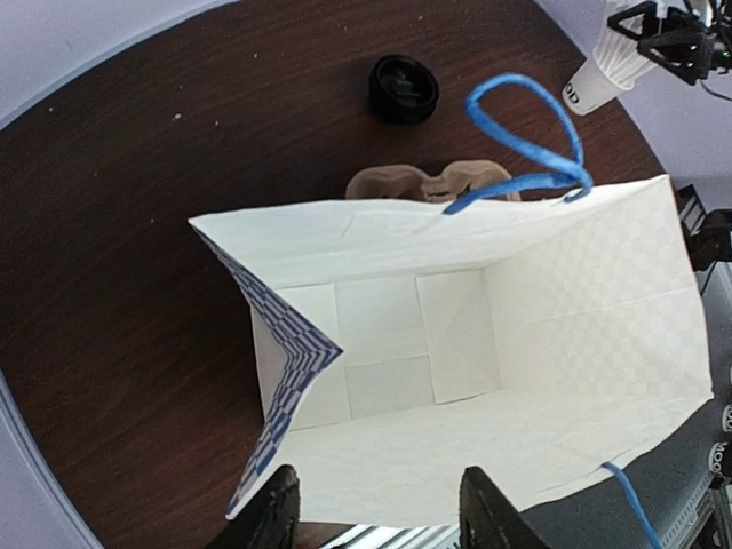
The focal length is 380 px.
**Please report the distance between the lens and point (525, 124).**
The depth is 0.530 m.

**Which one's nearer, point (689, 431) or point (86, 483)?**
Pretty sure it's point (86, 483).

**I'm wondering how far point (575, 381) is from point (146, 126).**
About 0.561 m, straight-line.

